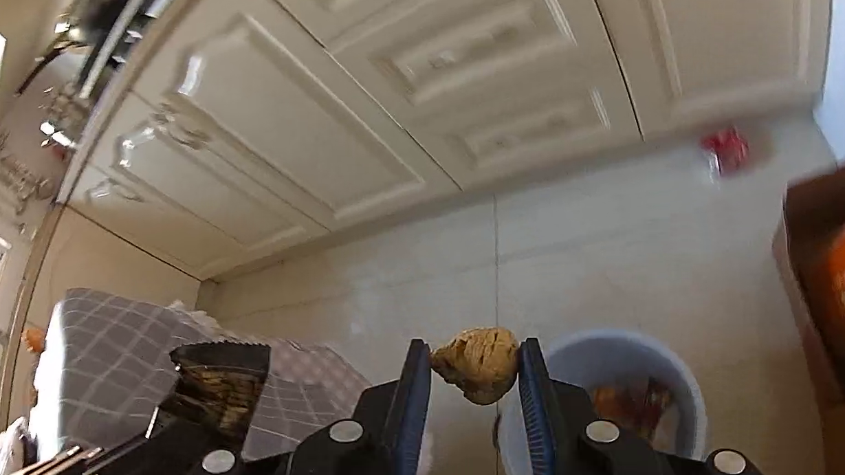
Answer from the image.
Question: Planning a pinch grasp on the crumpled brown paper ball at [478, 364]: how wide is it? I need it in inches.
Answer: 0.9 inches

